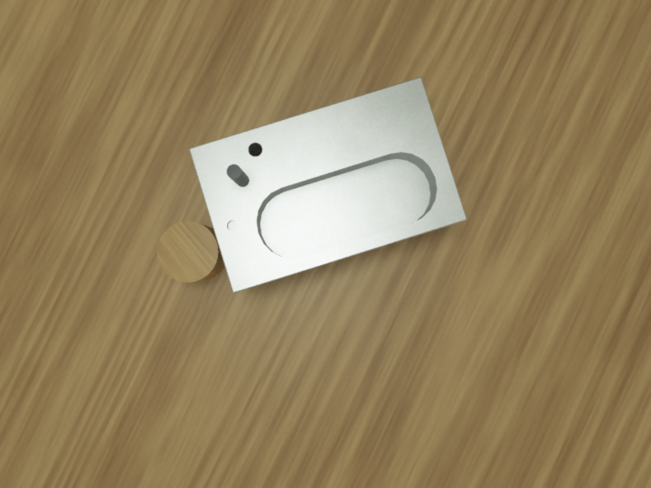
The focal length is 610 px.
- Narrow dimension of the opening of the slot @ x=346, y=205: 3 centimetres
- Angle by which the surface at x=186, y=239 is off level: 0 deg
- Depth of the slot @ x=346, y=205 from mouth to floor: 2 centimetres
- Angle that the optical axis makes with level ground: 88 deg
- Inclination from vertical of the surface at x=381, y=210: 90 deg
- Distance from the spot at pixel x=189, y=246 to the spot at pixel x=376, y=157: 10 centimetres
